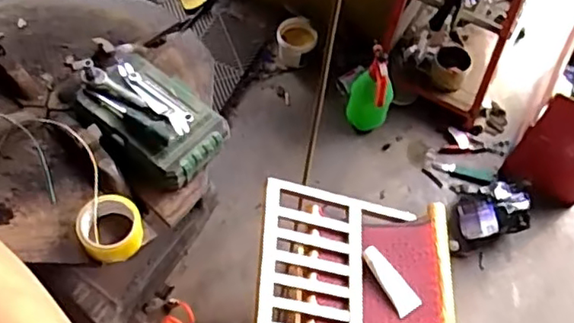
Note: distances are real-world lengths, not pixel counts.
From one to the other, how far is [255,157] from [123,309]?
67.3 cm

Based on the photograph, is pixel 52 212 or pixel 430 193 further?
pixel 430 193

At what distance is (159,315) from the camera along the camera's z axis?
146.8 cm

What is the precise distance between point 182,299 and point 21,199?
665 millimetres

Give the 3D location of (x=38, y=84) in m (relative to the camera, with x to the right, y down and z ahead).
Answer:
(-0.410, -0.128, 1.008)

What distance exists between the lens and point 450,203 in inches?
67.31

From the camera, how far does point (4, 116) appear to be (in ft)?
3.14

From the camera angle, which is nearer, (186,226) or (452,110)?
(186,226)

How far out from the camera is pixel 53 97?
39.62 inches

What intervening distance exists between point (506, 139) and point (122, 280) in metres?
1.19

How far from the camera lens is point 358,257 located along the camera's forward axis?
128.0 cm

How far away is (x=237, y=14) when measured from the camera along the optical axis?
6.170 ft

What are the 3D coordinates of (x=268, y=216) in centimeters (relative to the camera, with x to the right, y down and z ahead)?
(-3.8, 11.2, 123.9)

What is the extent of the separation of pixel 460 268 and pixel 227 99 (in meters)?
0.80

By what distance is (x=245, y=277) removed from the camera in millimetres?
1539

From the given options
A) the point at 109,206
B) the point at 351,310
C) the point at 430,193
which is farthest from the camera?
the point at 430,193

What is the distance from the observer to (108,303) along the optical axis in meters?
1.15

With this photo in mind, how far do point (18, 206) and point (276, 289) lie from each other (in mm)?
498

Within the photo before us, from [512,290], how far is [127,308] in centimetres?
93.2

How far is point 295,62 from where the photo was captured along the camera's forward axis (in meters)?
1.82

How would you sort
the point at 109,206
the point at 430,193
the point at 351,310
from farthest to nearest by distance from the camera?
1. the point at 430,193
2. the point at 351,310
3. the point at 109,206

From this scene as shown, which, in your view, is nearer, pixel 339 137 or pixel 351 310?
pixel 351 310

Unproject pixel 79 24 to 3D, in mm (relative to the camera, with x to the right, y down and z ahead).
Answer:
(-367, -242, 1081)
